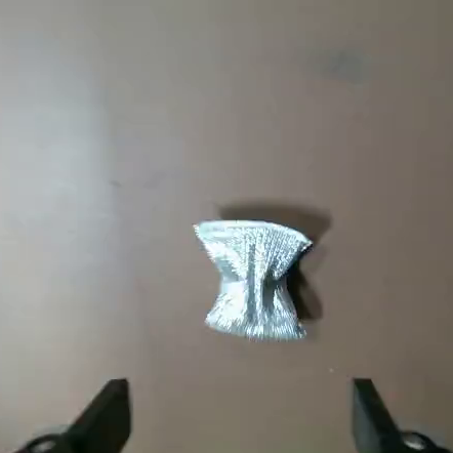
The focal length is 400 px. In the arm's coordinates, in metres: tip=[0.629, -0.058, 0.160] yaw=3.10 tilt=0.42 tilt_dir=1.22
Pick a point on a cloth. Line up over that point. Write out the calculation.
Cloth: pixel (253, 276)
Spot straight below the gripper: (283, 213)
Gap right in the image: about -0.019 m
Gap up in the image: about -0.042 m
Image right, in the arm's axes = (cos(yaw), sin(yaw)) = (cos(3.10), sin(3.10)) = (-0.999, 0.042)
Image up, in the arm's axes = (-sin(yaw), cos(yaw)) = (-0.042, -0.999)
Move = gap right * image right + gap up * image up = -0.019 * (-0.999, 0.042) + (-0.042) * (-0.042, -0.999) = (0.021, 0.041) m
Target = tip + move = (0.629, -0.058) + (0.021, 0.041) = (0.650, -0.017) m
Distance to move = sqrt(0.021^2 + 0.041^2) = 0.046 m
Already lined up (within 0.02 m)? 0.046 >= 0.02, so no
